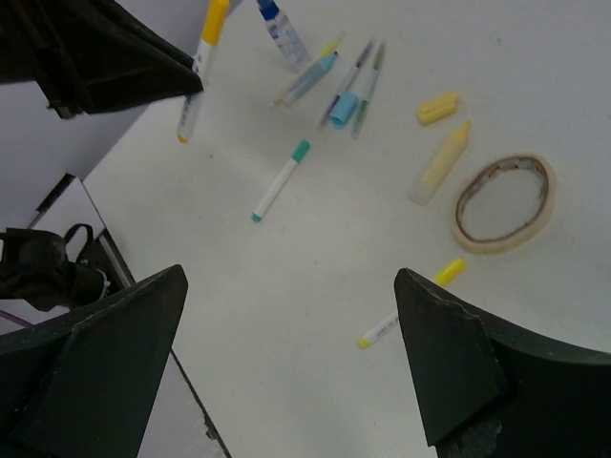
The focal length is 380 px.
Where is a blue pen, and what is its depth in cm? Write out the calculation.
Location: (312, 75)
Edges: (283, 103), (336, 53)
Span in the image = √((336 - 283)² + (103 - 53)²) = 73 px
Real span ≈ 10.3 cm
Depth = focal length × real span / span in the image = 380 × 10.3 / 73 = 53.6 cm
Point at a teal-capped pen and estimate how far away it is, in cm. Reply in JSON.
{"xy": [378, 61], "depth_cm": 48.7}
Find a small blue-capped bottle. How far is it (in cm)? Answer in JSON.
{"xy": [287, 40], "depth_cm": 50.8}
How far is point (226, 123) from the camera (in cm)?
58.8
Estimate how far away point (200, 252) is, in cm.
50.6
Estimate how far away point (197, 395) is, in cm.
42.3
